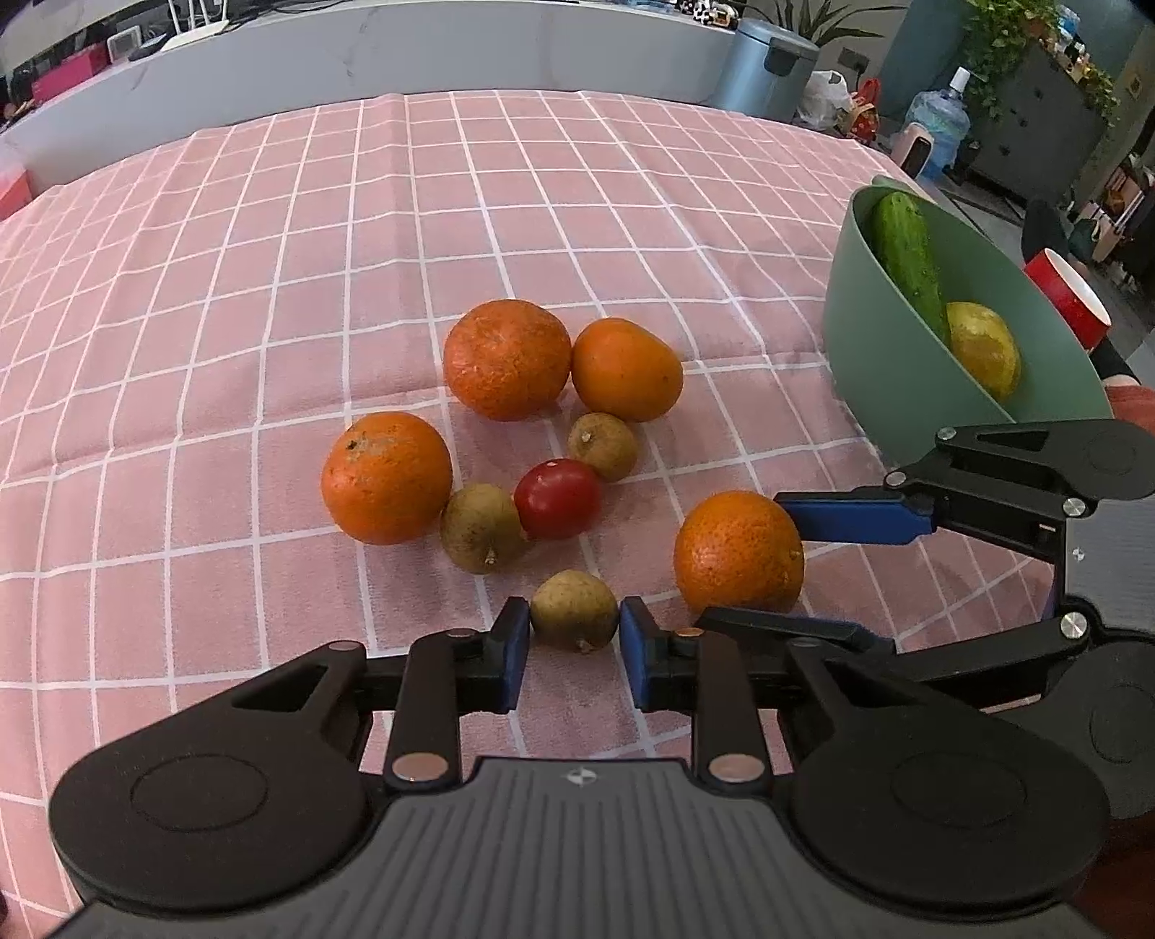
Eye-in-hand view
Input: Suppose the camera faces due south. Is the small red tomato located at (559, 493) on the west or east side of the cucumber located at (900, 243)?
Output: East
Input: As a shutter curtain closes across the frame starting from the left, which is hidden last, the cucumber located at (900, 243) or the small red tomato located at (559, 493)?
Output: The cucumber
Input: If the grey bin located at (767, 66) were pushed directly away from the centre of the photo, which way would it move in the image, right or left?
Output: Right
